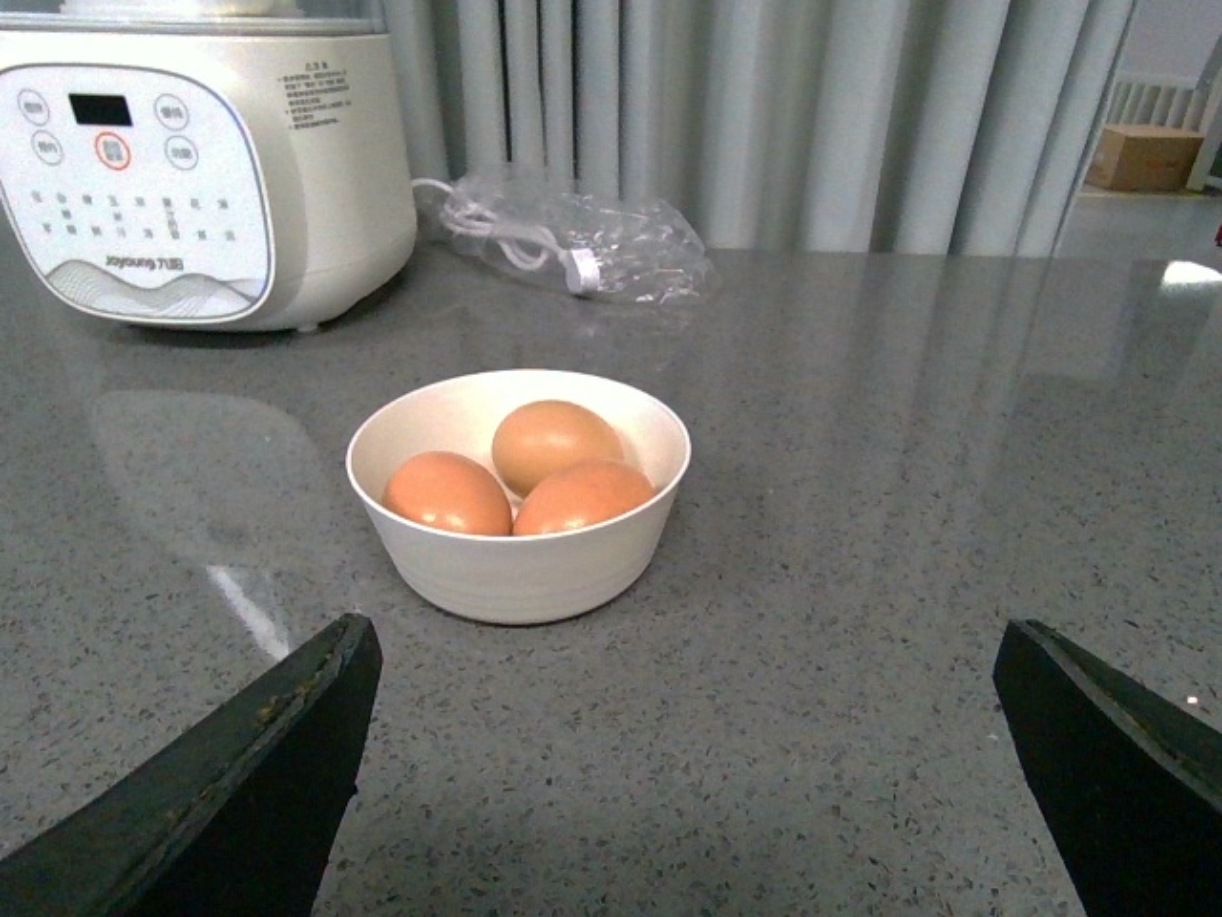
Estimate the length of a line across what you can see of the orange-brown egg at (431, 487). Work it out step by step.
True size ≈ 4.0 cm
Edge pixels: (390, 479), (508, 503)
Size in the image = √((508 − 390)² + (503 − 479)²) = 120 px
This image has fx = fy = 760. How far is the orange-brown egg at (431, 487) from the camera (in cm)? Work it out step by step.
Distance = focal length × true size ÷ size in the image = 760 × 4.0 ÷ 120 = 25.3 cm
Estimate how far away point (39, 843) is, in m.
0.06
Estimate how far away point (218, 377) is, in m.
0.42
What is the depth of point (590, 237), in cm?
54.2
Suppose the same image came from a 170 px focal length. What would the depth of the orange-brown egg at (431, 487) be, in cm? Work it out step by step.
Distance = focal length × true size ÷ size in the image = 170 × 4.0 ÷ 120 = 5.7 cm
